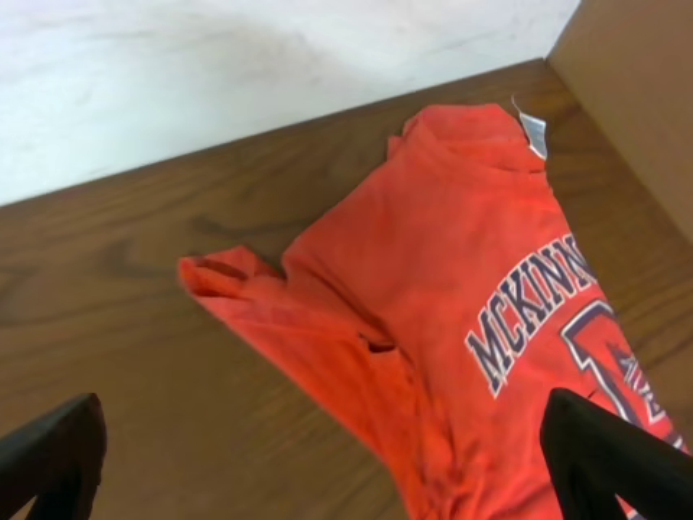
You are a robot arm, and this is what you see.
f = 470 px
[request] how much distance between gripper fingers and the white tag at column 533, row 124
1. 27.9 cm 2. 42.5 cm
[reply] 2
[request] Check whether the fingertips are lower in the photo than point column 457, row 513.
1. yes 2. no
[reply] 2
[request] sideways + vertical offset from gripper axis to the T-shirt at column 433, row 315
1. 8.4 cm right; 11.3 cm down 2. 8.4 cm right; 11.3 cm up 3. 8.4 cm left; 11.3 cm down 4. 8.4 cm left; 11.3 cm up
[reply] 1
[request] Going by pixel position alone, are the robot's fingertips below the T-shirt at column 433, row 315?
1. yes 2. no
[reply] 1
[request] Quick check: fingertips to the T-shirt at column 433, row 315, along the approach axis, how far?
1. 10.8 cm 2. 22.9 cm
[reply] 2
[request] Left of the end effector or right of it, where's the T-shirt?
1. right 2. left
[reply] 1
